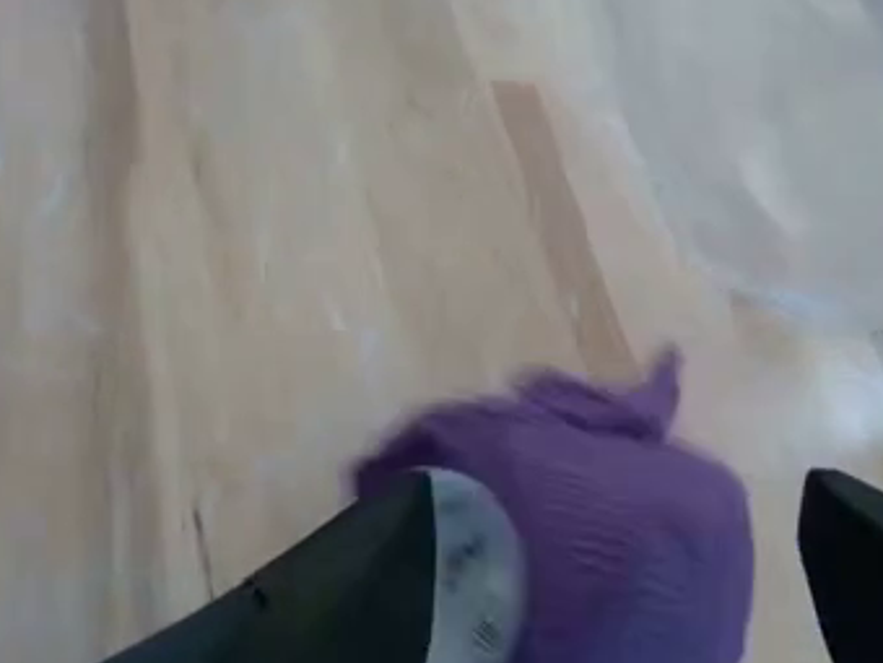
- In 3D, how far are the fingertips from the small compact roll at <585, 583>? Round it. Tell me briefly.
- 1 cm in a straight line.
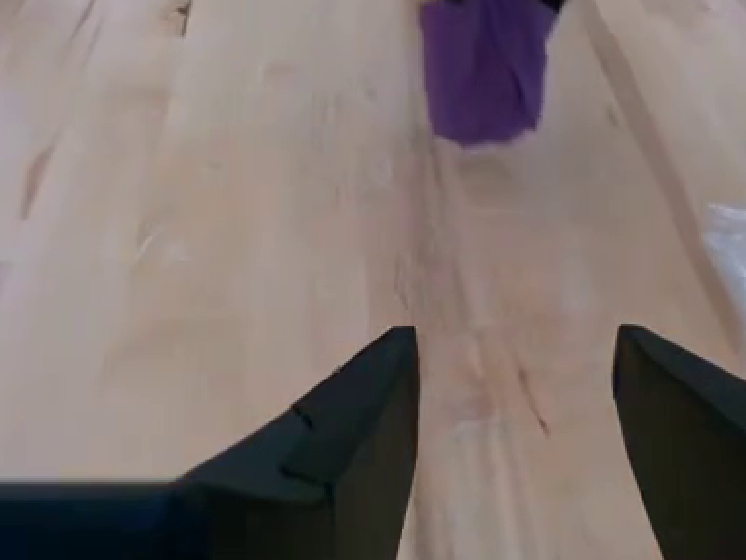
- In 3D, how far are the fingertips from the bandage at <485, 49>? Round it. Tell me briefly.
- 16 cm in a straight line.
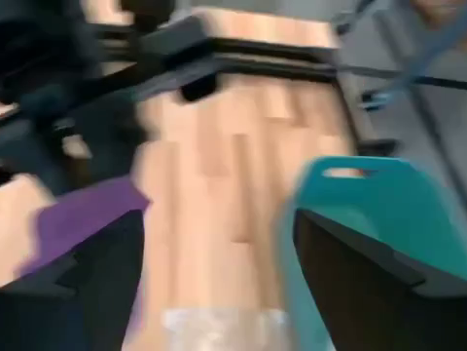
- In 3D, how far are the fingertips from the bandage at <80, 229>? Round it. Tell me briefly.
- 7 cm in a straight line.
